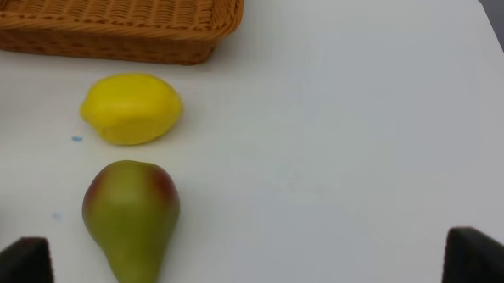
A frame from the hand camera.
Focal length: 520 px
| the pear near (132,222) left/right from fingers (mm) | 68 to the left |
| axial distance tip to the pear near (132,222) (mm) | 215 |
